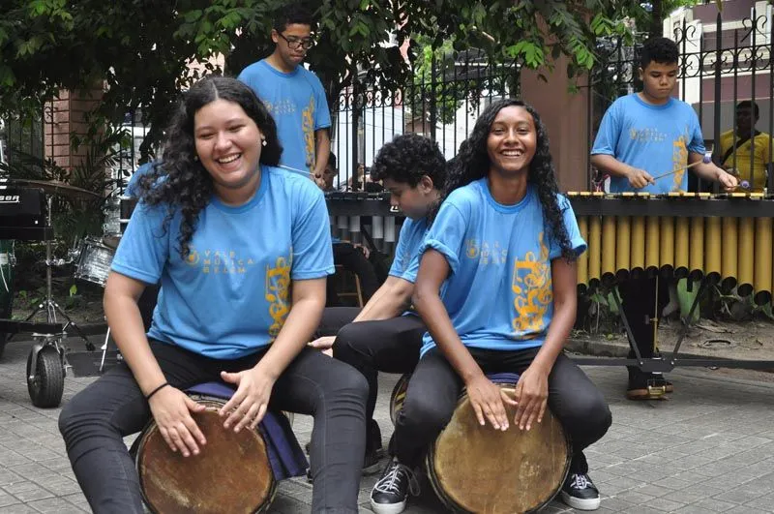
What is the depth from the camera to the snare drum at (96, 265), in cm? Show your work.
Opposite edges: (101, 238), (87, 281)
Real span parallel to the image plane ≈ 27.5 cm
Apparent span = √((101 − 87)² + (281 − 238)²) = 45 px
Focal length ≈ 1020 px
Distance from the camera = focal length × real span / apparent span = 1020 × 27.5 / 45 = 623.3 cm
